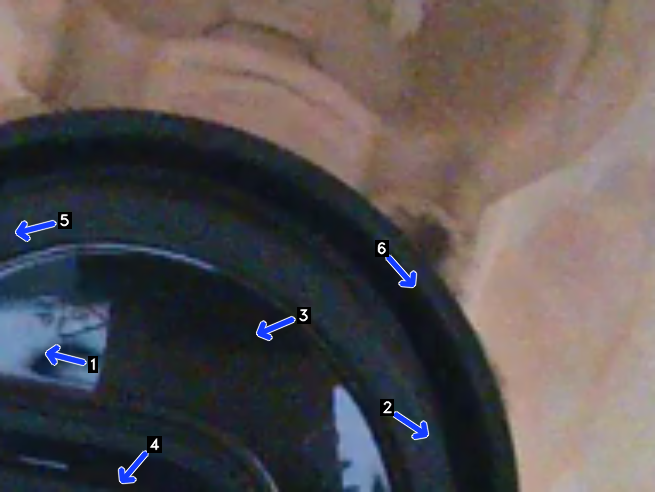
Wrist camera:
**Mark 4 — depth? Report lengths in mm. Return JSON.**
{"estimate_mm": 104}

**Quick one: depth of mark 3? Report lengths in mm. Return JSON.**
{"estimate_mm": 109}

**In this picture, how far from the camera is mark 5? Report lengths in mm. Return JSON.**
{"estimate_mm": 104}

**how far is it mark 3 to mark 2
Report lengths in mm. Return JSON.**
{"estimate_mm": 21}

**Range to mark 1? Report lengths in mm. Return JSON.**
{"estimate_mm": 107}

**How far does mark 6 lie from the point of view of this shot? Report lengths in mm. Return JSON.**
{"estimate_mm": 118}

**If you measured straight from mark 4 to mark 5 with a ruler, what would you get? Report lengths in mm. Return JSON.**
{"estimate_mm": 30}

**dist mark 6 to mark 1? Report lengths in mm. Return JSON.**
{"estimate_mm": 44}

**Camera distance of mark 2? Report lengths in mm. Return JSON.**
{"estimate_mm": 110}

